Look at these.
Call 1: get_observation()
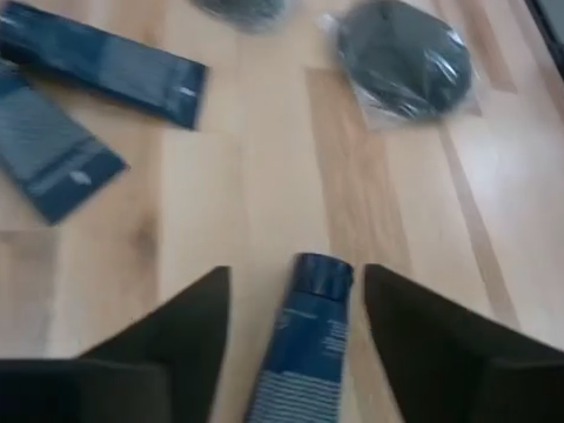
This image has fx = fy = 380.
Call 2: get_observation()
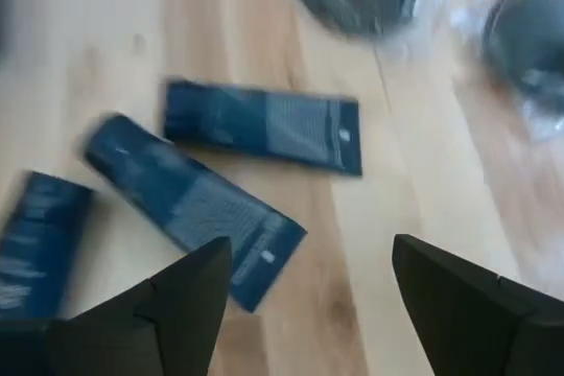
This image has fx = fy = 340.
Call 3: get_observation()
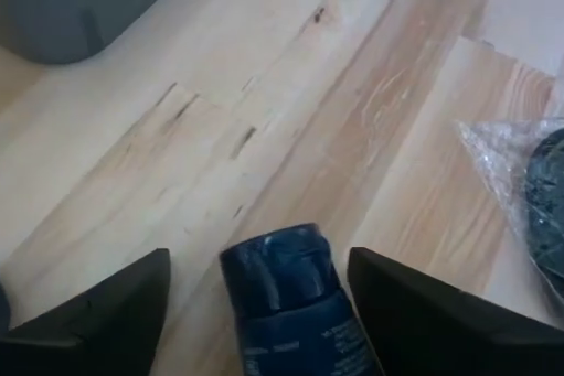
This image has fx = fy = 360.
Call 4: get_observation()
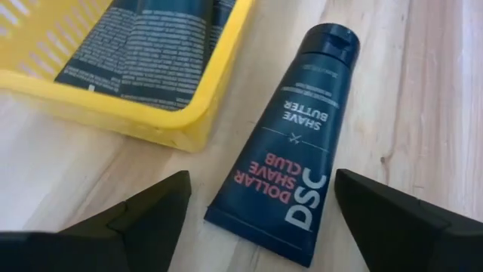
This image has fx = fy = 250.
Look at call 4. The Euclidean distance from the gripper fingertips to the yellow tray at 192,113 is 46 mm.
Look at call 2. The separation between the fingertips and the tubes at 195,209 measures 73 mm.
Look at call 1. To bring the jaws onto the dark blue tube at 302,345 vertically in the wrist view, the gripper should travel 57 mm down.
